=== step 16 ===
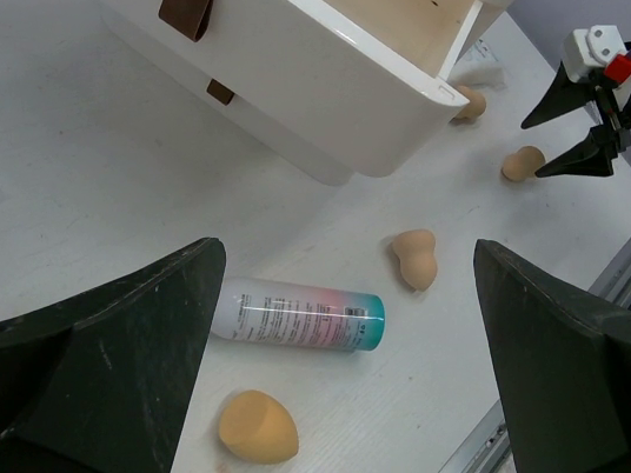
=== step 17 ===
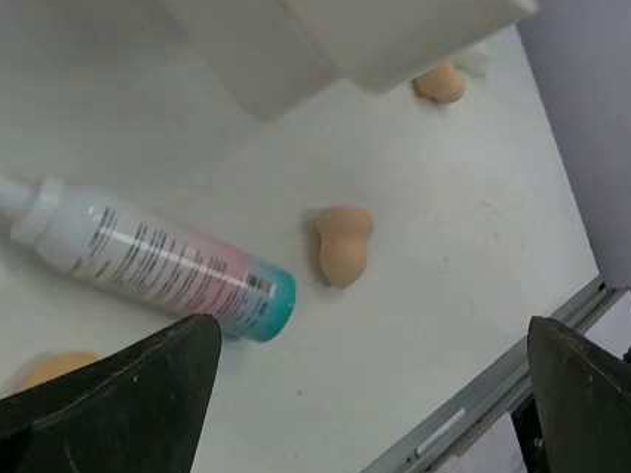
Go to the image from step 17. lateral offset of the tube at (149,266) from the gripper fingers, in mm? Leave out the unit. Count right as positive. -109
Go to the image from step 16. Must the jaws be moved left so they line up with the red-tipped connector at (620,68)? no
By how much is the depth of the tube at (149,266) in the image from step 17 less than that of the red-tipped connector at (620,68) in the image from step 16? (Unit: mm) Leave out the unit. 116
